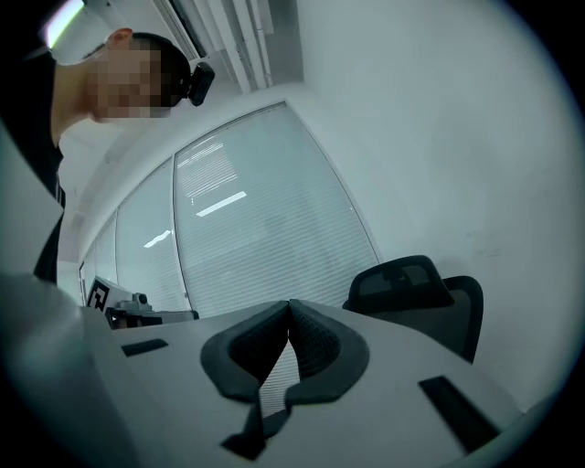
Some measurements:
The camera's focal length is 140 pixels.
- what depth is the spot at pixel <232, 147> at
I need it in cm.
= 92.4
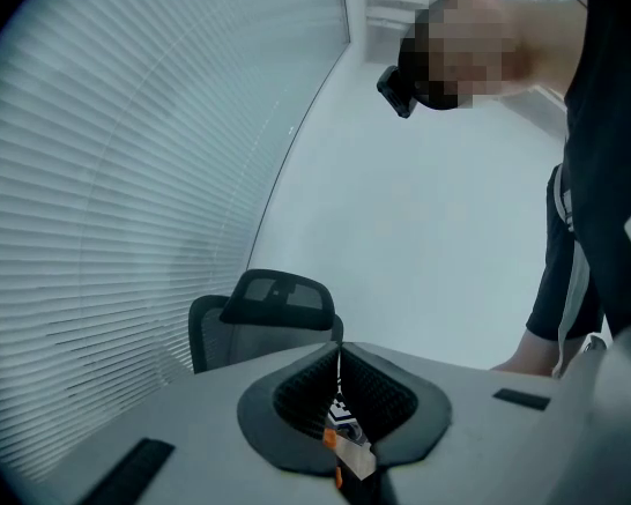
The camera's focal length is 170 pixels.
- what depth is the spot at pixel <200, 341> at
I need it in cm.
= 43.8
